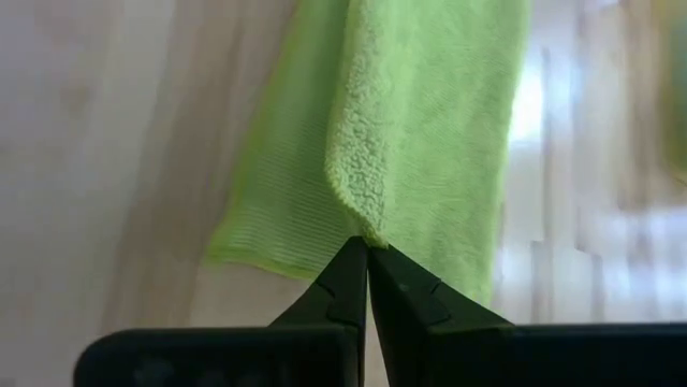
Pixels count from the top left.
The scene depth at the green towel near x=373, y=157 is 5.0in.
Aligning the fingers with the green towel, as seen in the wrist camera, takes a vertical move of 0.9in up.
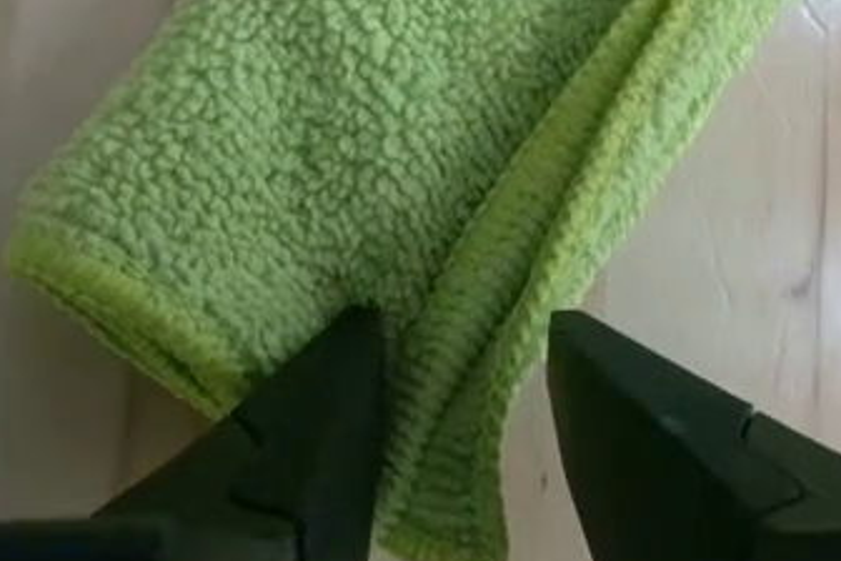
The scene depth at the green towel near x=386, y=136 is 4.0in.
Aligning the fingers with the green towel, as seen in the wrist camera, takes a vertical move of 1.1in up.
